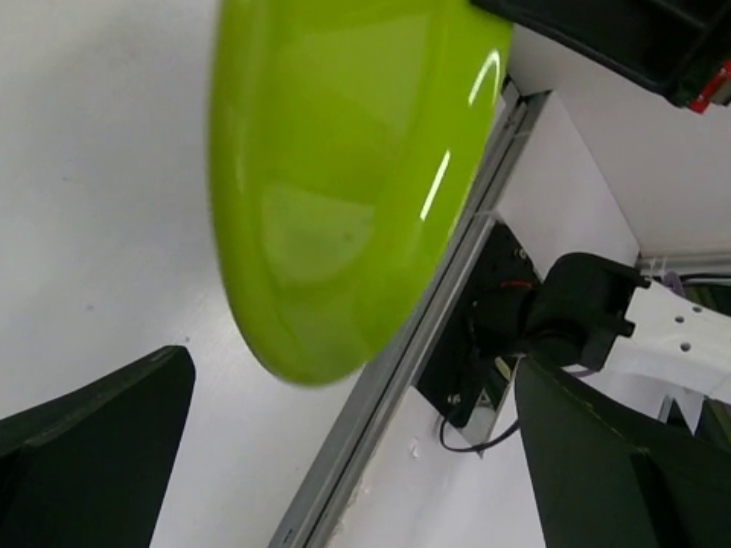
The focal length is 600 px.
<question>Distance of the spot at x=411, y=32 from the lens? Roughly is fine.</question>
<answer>It's about 179 mm away.</answer>
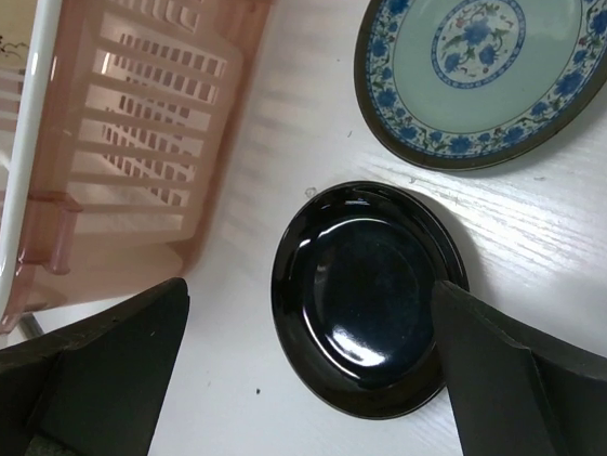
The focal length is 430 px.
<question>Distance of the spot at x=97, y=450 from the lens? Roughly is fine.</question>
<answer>It's about 93 mm away.</answer>
